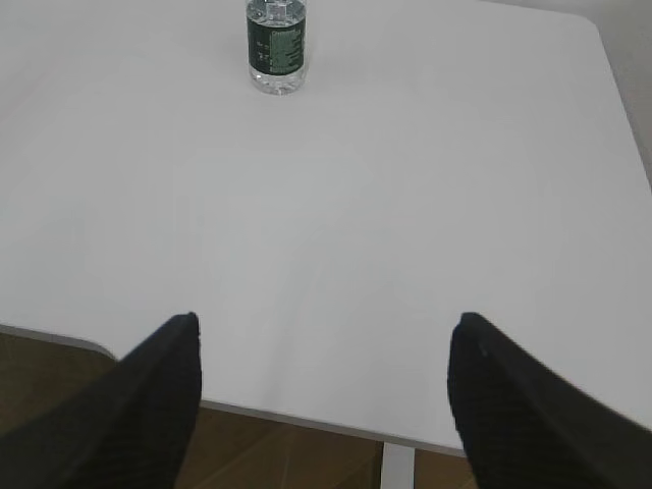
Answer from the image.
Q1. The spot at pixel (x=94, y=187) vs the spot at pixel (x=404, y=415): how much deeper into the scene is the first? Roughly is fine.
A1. 101mm

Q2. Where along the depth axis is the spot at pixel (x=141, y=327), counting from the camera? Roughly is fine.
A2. 359mm

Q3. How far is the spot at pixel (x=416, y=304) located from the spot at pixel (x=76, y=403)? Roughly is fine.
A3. 328mm

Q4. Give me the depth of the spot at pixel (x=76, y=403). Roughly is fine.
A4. 80mm

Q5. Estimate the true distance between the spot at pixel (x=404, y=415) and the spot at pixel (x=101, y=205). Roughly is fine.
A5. 296mm

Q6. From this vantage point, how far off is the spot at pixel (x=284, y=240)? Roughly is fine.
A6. 417mm

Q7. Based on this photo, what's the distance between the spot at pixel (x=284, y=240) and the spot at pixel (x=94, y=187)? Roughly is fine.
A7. 173mm

